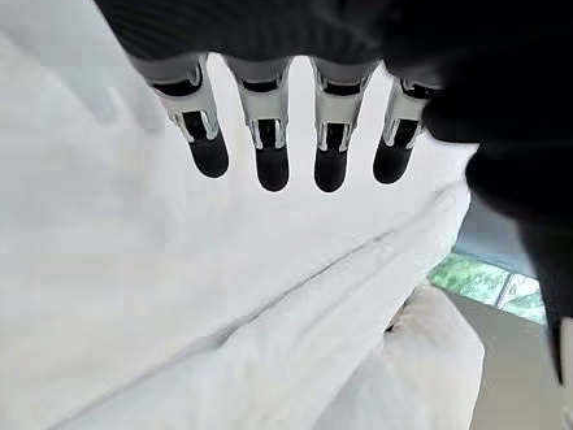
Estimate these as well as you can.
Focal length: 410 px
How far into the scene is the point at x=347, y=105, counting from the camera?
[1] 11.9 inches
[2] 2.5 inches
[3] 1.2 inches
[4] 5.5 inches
4
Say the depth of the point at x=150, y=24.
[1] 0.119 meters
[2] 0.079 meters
2
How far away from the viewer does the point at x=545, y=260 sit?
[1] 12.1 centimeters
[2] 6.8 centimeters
2
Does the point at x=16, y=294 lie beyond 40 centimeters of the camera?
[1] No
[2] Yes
1
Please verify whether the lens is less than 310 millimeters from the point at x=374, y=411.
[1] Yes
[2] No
2
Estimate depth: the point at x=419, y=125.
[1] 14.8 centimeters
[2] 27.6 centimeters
1
